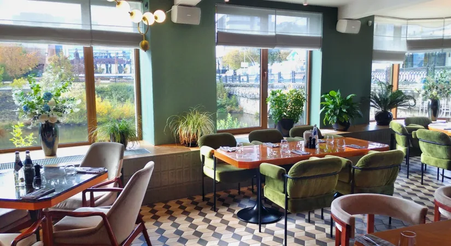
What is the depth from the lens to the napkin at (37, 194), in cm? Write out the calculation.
Edges: (24, 199), (53, 188)
True size parallel to the image plane ≈ 23.5 cm
Apparent size = √((53 − 24)² + (199 − 188)²) = 31 px
Focal length ≈ 350 px
Depth = focal length × true size / apparent size = 350 × 23.5 / 31 = 265.3 cm
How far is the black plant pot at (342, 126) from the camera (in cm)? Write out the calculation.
Edges: (332, 125), (350, 125)
True size parallel to the image plane ≈ 33.7 cm
Apparent size = 350 − 332 = 18 px
Depth = focal length × true size / apparent size = 350 × 33.7 / 18 = 655.3 cm
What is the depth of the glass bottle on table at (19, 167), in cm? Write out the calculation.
Edges: (17, 151), (19, 186)
True size parallel to the image plane ≈ 30.8 cm
Apparent size = √((19 − 17)² + (186 − 151)²) = 35 px
Depth = focal length × true size / apparent size = 350 × 30.8 / 35 = 308.0 cm
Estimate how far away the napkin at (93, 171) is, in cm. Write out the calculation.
Edges: (75, 170), (107, 170)
True size parallel to the image plane ≈ 30.1 cm
Apparent size = 107 − 75 = 32 px
Depth = focal length × true size / apparent size = 350 × 30.1 / 32 = 329.2 cm
